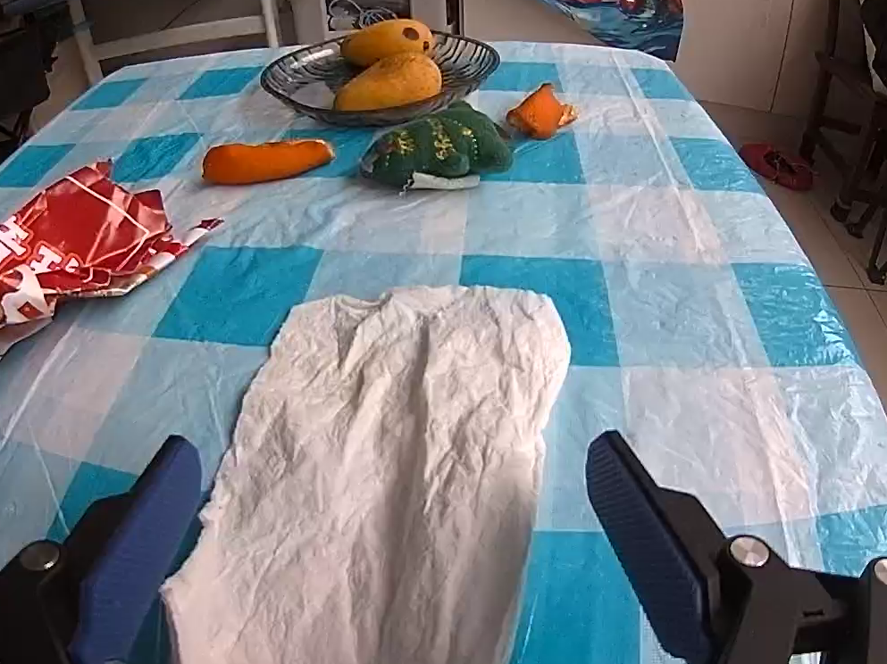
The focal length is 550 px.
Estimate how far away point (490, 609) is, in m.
0.108
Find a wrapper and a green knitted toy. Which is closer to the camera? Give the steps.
Wrapper: pixel (55, 271), depth ≈ 18.5 cm
Green knitted toy: pixel (439, 144), depth ≈ 23.5 cm
Compare the depths: 18.5 < 23.5
Answer: wrapper
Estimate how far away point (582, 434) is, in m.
0.145
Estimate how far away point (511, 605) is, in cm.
10.8
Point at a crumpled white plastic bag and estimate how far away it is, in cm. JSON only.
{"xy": [386, 503], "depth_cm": 13.3}
